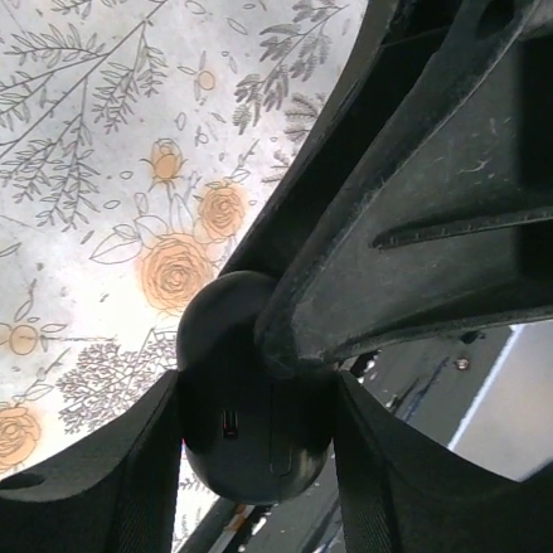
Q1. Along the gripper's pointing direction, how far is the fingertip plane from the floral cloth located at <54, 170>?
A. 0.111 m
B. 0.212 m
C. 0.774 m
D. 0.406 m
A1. A. 0.111 m

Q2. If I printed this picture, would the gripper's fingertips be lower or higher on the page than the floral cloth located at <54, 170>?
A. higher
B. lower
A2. B. lower

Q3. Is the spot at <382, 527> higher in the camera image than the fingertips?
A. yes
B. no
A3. B. no

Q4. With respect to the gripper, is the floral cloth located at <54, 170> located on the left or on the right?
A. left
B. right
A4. A. left

